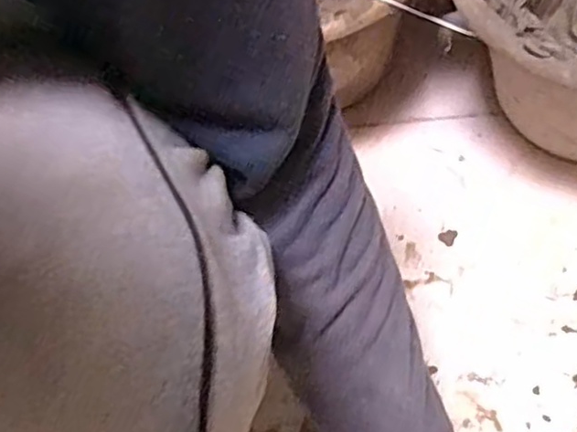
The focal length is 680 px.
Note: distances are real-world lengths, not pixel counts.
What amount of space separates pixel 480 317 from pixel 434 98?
0.215 m

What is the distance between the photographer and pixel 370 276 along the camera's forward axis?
333 mm

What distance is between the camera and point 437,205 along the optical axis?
554 millimetres

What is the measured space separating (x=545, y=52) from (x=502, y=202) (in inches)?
6.48

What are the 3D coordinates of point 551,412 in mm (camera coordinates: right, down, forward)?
(184, 137, 455)

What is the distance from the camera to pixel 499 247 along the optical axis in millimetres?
523

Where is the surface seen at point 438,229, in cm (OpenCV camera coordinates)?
(12.4, 1.1, 54.5)

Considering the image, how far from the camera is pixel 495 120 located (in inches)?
23.14

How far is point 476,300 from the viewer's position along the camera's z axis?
50.5cm

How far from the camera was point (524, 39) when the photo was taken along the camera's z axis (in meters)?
0.417

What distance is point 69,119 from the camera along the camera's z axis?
21.0cm

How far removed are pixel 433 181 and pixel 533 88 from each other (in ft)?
0.433

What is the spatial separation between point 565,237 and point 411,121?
0.173 metres

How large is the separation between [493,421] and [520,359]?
49mm

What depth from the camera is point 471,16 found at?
44.6cm

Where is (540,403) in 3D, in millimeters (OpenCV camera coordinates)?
(177, 131, 459)

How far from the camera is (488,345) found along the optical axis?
48.5 centimetres
